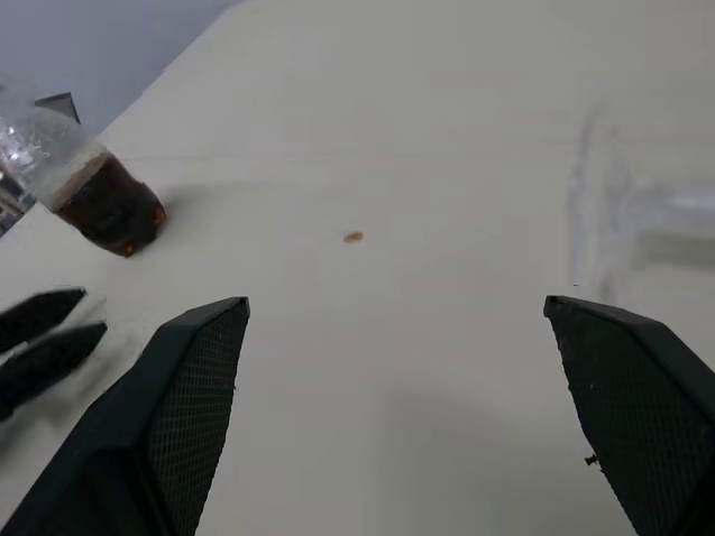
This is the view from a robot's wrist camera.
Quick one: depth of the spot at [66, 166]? 13.0 inches
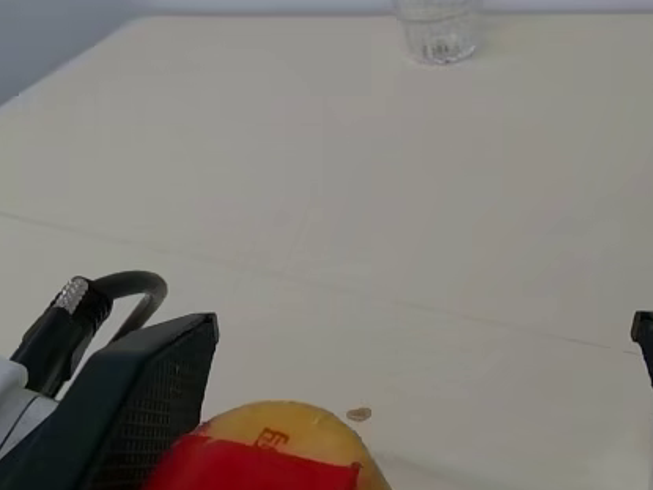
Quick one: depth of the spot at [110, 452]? 2.6 inches
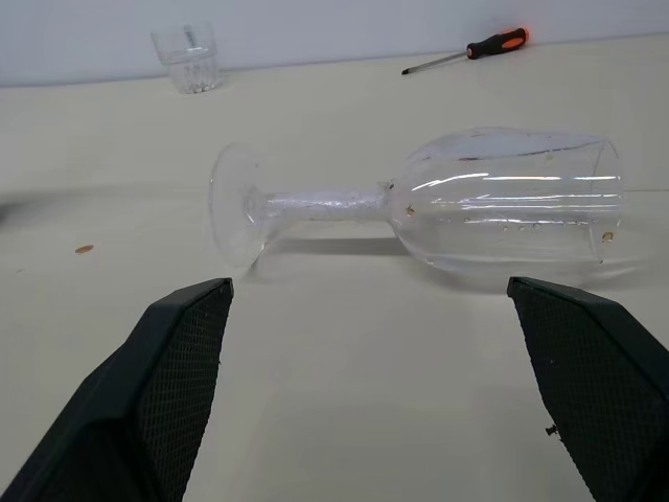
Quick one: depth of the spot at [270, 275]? 9.7 inches
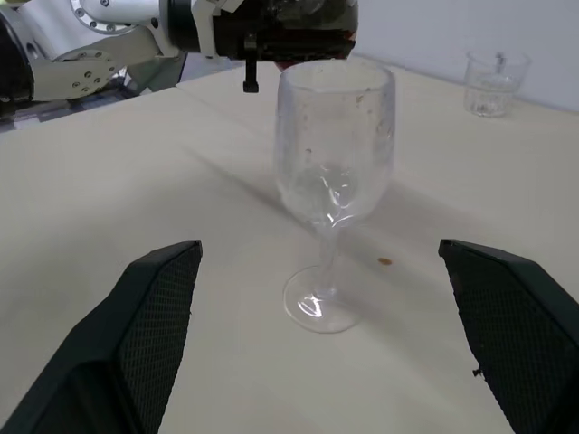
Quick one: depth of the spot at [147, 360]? 2.6 inches
